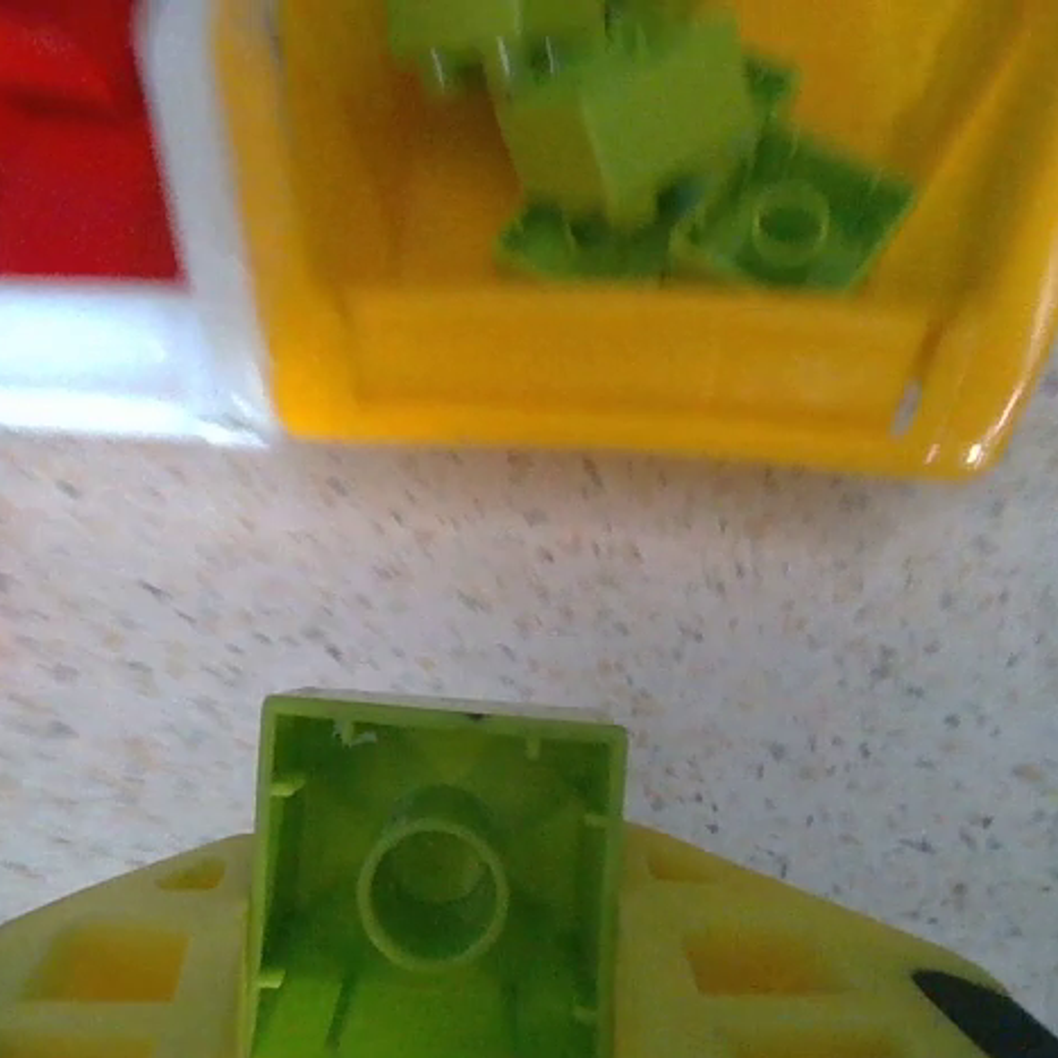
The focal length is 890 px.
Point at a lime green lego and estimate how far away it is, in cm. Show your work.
Location: (805, 216)
Edges: (718, 190), (872, 262)
Span in pixels = √((872 − 718)² + (262 − 190)²) = 170 px
True span ≈ 3.1 cm
Depth = focal length × true span / span in pixels = 890 × 3.1 / 170 = 16.2 cm
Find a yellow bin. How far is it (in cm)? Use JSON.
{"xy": [377, 191], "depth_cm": 17.3}
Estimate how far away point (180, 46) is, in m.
0.12
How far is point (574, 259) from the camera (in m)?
0.17
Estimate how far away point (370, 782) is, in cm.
8.6
